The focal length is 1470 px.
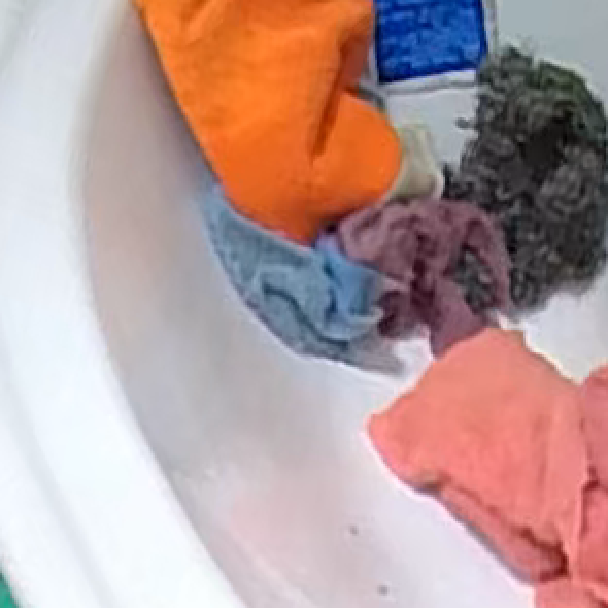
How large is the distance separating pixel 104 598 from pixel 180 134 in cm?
26.0

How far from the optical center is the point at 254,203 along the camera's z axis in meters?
0.59

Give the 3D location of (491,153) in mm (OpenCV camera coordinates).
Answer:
(80, -64, 628)

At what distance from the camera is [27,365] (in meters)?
0.43

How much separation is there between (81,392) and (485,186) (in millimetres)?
262

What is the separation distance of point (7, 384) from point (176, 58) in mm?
200

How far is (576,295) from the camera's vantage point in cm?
64.6

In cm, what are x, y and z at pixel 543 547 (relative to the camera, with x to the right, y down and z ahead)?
(8.5, 8.7, 52.8)

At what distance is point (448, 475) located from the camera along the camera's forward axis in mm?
550

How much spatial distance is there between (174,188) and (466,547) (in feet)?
0.59

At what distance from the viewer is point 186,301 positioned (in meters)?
0.55

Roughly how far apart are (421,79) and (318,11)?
0.229 feet

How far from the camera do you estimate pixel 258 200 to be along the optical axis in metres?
0.59

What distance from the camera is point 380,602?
51.1 cm

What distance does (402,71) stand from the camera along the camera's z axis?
67.5cm

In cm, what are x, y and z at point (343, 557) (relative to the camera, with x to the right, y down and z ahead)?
(1.4, 9.0, 52.4)

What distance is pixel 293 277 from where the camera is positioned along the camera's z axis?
595 millimetres

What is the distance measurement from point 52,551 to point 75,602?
18 millimetres
